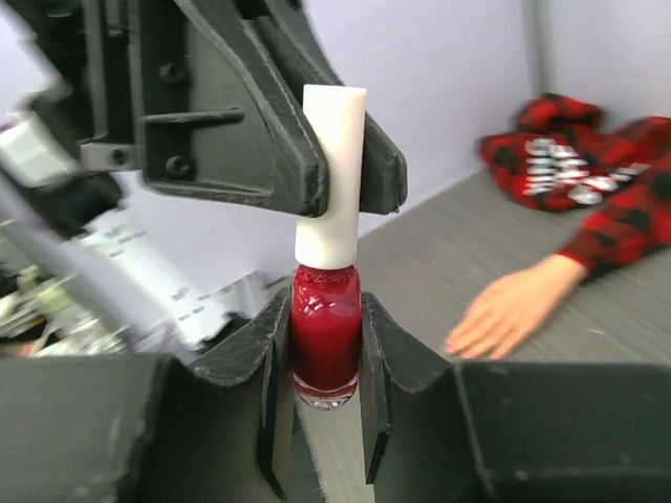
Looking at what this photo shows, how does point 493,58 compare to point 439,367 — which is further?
point 493,58

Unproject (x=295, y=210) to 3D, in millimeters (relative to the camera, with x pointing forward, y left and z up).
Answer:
(97, 10, 10)

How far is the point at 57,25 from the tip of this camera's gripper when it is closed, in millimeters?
161

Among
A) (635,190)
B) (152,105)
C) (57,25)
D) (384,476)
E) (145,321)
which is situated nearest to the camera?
(384,476)

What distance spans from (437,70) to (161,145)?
0.769 m

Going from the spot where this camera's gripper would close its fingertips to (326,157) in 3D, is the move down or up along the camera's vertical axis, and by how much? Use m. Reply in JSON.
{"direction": "up", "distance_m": 0.040}

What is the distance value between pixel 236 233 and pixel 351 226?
0.754 m

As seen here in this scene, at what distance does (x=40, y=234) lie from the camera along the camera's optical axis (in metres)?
0.702

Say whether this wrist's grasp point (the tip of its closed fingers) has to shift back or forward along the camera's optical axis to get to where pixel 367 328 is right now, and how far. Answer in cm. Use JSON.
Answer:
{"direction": "back", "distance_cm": 4.1}

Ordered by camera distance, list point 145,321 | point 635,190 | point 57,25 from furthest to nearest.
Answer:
1. point 145,321
2. point 635,190
3. point 57,25

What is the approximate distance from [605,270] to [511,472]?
1.961ft

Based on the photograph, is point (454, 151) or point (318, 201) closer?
point (318, 201)

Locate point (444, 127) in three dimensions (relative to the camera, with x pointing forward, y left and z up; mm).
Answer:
(854, -223, 258)

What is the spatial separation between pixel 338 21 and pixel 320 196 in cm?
71.1

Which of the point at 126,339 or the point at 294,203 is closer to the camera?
the point at 294,203

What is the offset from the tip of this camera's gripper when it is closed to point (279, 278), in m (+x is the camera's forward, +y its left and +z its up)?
(0.759, 0.125, -0.042)

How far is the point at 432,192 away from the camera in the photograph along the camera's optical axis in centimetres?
86.1

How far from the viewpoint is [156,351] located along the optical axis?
79.6 centimetres

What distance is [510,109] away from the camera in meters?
0.880

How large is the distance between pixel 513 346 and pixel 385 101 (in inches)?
20.14

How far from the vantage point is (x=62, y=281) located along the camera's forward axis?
0.731 m

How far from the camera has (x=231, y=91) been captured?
113 mm

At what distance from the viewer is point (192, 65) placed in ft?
0.420

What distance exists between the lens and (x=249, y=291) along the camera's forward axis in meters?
0.832

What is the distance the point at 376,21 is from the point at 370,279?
45.2cm

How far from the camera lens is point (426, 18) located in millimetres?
735

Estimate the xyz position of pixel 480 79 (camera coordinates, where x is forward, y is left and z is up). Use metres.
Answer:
(0.825, -0.290, 0.348)
